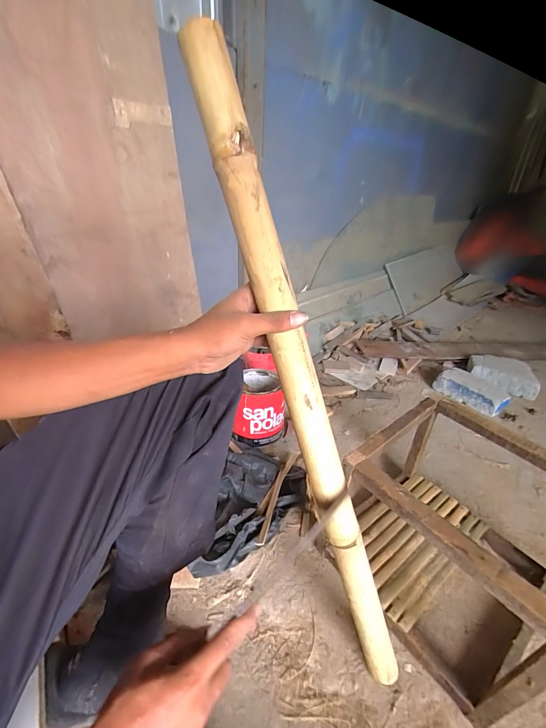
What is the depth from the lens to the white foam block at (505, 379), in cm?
122.0
